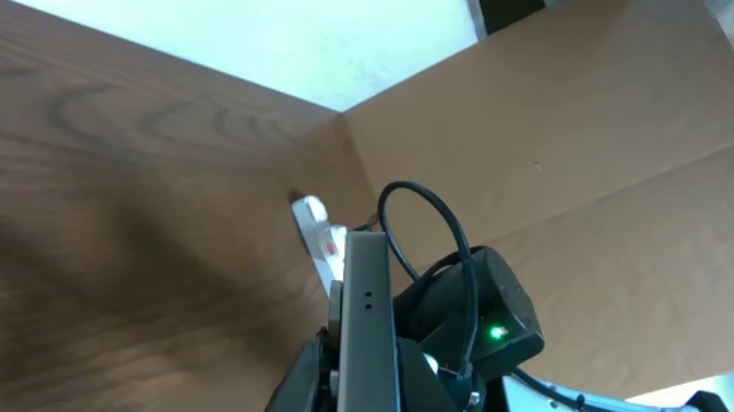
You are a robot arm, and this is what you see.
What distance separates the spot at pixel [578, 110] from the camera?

100.2 cm

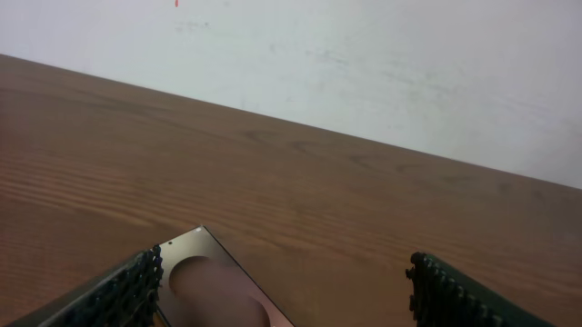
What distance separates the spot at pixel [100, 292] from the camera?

6.9 cm

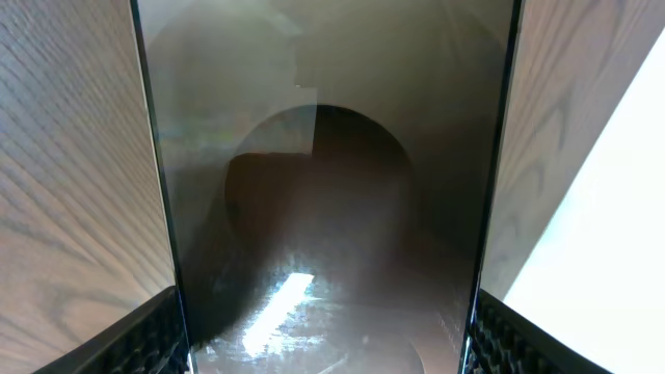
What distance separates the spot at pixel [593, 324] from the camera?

57.5 cm

